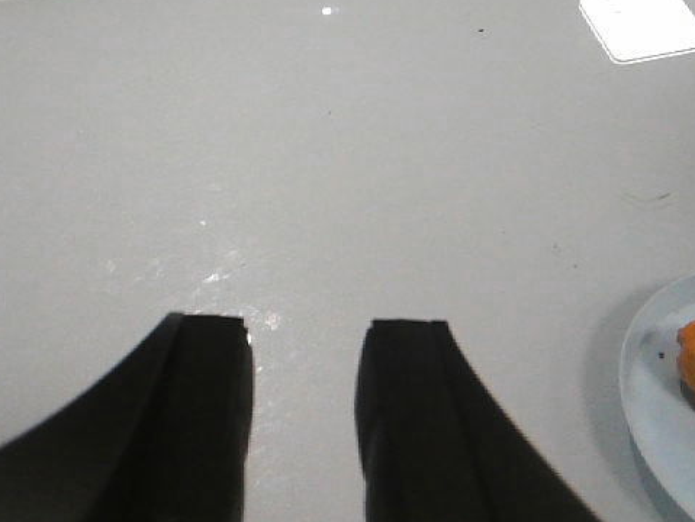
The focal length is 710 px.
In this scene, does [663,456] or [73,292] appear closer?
[663,456]

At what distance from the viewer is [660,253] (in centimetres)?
50.7

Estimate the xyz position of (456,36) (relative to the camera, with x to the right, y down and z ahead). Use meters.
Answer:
(0.100, -0.205, 0.644)

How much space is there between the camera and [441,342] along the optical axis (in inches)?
4.42

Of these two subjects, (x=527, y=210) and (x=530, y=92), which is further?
(x=530, y=92)

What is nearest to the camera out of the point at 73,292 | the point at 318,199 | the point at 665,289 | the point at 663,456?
the point at 663,456

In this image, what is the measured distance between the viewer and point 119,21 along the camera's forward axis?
2.249ft

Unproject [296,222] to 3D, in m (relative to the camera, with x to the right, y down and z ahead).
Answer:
(-0.038, -0.029, 0.536)

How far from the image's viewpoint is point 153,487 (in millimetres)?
79

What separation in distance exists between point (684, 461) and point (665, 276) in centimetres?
12.6

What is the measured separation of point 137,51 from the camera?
2.157ft

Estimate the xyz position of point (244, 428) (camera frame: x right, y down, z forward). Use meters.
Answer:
(-0.014, 0.023, 0.099)

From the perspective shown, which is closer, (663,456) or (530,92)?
(663,456)

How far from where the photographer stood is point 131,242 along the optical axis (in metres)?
0.533

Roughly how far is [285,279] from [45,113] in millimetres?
287

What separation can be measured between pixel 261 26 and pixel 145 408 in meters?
0.632

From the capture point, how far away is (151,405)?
0.088 m

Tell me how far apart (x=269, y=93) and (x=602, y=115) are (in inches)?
10.96

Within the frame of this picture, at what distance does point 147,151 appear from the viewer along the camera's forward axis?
0.586m

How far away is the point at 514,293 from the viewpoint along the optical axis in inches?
19.45

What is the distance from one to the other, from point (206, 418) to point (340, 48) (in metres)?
0.594

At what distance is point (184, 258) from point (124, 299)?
5.2 centimetres

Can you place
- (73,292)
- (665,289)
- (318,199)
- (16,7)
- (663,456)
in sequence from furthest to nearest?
(16,7), (318,199), (73,292), (665,289), (663,456)
